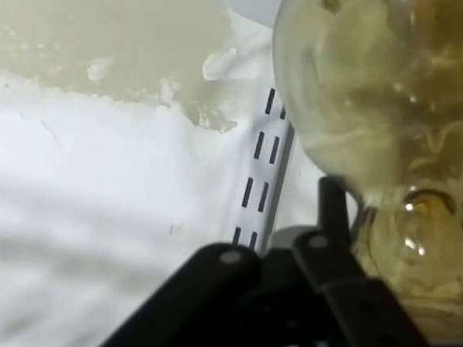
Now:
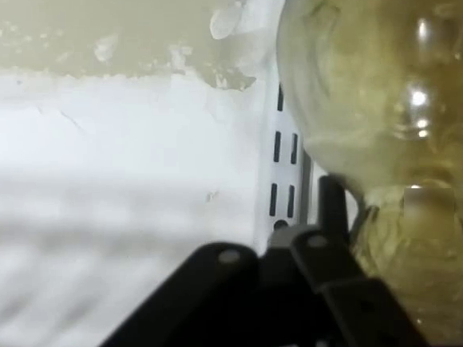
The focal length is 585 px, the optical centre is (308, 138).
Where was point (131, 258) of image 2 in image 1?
[83, 278]
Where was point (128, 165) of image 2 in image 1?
[99, 186]
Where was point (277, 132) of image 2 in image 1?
[250, 178]
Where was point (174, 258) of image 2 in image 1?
[127, 283]
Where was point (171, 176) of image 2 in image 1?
[138, 204]
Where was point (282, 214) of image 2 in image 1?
hidden
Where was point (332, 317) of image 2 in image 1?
on the gripper
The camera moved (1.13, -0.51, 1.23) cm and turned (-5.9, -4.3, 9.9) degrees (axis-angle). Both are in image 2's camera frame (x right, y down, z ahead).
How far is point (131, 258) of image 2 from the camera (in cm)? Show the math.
In image 1: (83, 278)
Lens distortion: small
Without the rotation = (83, 278) rotated by (5.9, 4.3, -9.9) degrees = (157, 244)
Shift in x = 157 - 131 = 26 px
Pixels from centre = 157 - 308 = -151 px
Depth = (focal length * move right - pixels from centre * move ahead) / shift = (585 * 1.13 - (-151) * 1.23) / 26 = (661.05 - (-185.73)) / 26 = 846.78 / 26 = 32.6 cm
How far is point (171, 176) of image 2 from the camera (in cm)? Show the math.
In image 1: (138, 204)
Lens distortion: small
Without the rotation = (138, 204) rotated by (5.9, 4.3, -9.9) degrees = (194, 167)
Shift in x = 194 - 171 = 23 px
Pixels from centre = 194 - 308 = -114 px
Depth = (focal length * move right - pixels from centre * move ahead) / shift = (585 * 1.13 - (-114) * 1.23) / 23 = (661.05 - (-140.22)) / 23 = 801.27 / 23 = 34.8 cm
